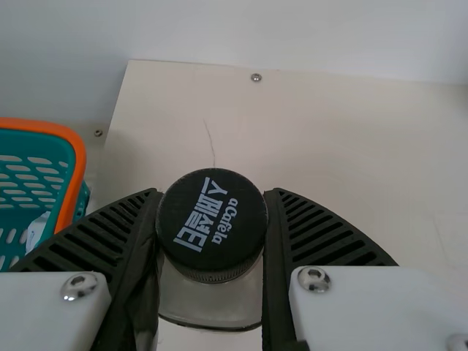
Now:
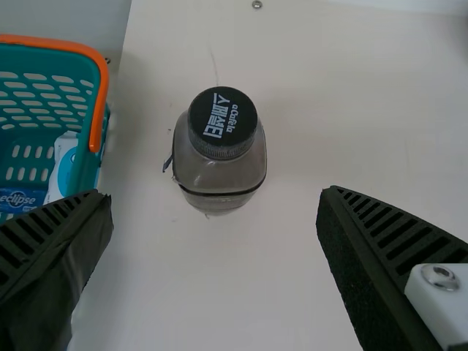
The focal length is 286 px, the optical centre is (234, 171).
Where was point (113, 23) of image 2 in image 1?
[105, 97]
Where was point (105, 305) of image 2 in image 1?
out of view
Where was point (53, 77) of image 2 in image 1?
[28, 158]
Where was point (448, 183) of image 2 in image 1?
out of view
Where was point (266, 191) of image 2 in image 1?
hidden
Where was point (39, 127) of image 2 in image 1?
[14, 208]
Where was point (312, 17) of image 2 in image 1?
[312, 88]
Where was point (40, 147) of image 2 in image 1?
[14, 230]
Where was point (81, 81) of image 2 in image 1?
[60, 162]
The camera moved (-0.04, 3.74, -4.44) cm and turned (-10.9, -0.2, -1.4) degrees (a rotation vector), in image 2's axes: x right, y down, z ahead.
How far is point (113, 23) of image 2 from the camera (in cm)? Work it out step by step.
In image 1: (105, 97)
Lens distortion: small
With the camera's turn undone = (105, 97) rotated by (10.9, 0.2, 1.4) degrees = (100, 32)
Disparity in x = 100 - 113 = -13 px
Pixels from centre = 100 - 234 = -134 px
Depth = (focal length · move right - pixels from centre · move ahead) / disparity = (286 · (-0.04) - (-134) · (-4.44)) / (-13) = (-11.44 - 594.96) / (-13) = -606.4 / (-13) = 46.6 cm
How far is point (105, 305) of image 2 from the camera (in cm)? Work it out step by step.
In image 1: out of view, so can't triangulate
Estimated depth ≈ 27.4 cm
